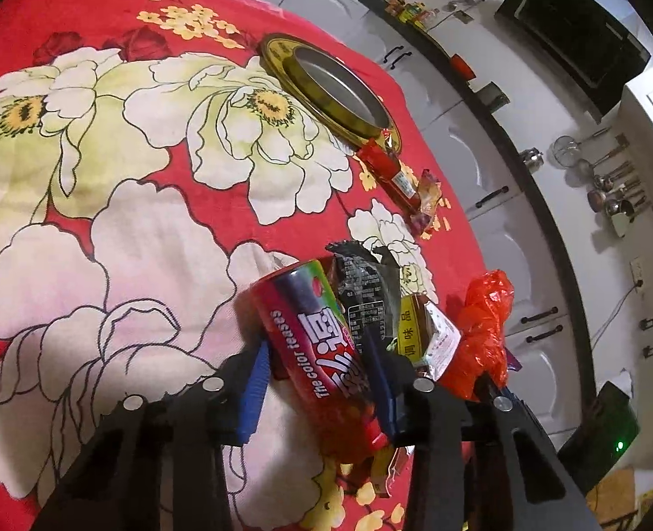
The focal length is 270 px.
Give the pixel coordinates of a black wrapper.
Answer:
[362, 293]

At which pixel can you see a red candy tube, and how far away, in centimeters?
[315,342], 9.9 centimeters

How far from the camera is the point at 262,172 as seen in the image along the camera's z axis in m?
0.141

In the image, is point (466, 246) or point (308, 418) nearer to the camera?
point (308, 418)

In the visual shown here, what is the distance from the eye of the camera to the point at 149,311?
8.4 centimetres

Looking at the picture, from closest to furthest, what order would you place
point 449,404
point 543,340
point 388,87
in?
1. point 449,404
2. point 388,87
3. point 543,340

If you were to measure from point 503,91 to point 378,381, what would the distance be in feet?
5.503

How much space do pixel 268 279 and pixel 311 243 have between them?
0.186 feet

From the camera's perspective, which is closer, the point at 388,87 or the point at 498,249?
the point at 388,87

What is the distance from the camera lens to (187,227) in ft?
0.340

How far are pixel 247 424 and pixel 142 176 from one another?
4.09 inches

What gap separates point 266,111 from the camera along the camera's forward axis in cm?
15.8

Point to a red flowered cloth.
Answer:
(115, 186)

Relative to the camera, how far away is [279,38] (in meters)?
0.221

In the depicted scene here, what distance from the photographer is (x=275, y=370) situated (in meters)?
0.109

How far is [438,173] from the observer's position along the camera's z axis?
38.6cm

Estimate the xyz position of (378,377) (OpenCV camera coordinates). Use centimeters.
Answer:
(1.8, 3.8, 8.6)

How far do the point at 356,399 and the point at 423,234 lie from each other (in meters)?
0.206

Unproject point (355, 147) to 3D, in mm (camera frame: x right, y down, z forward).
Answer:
(26, -106, 228)

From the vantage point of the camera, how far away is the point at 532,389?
62.1 cm
